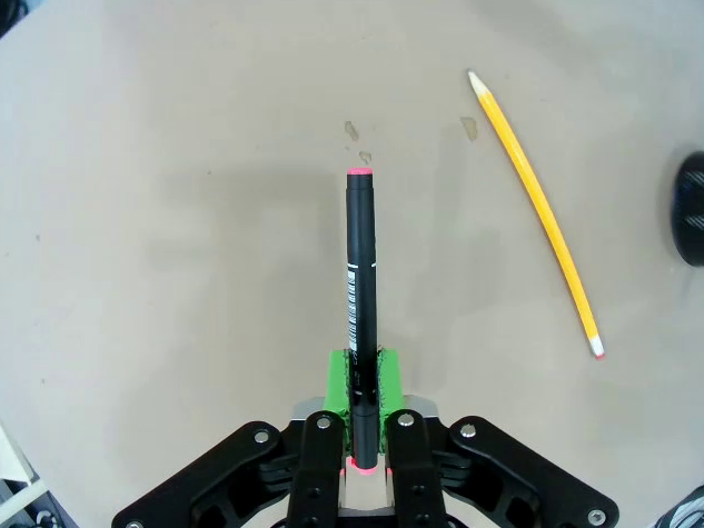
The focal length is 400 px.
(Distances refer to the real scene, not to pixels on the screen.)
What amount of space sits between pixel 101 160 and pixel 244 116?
0.271ft

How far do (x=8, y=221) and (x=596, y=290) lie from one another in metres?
0.359

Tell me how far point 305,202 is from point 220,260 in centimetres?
5.1

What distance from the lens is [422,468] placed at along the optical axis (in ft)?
0.278

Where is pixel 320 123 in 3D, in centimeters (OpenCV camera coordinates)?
(-1.5, -6.7, 18.4)

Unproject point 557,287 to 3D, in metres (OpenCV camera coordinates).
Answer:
(0.114, 0.013, 0.204)

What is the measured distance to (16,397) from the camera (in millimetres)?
201

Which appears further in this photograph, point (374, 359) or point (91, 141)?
point (91, 141)

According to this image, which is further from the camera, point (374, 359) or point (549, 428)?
point (549, 428)

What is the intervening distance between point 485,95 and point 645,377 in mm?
216

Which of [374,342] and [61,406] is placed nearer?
[374,342]

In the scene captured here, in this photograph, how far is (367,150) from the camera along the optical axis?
188mm

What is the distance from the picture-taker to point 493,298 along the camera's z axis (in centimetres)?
20.3

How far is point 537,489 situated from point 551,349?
0.154 m

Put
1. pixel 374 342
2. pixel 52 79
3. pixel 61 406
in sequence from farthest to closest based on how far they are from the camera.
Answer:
pixel 61 406, pixel 52 79, pixel 374 342

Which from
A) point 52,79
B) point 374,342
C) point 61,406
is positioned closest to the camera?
point 374,342

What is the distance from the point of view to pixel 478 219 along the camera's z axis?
19.6cm

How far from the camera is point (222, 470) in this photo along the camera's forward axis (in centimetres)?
8.4

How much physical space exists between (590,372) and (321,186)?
196mm

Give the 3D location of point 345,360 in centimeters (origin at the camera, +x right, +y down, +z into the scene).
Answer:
(-0.2, 3.4, 14.0)

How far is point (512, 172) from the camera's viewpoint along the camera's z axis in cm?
19.2

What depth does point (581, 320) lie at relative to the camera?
8.19 inches

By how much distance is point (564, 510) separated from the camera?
6.7cm
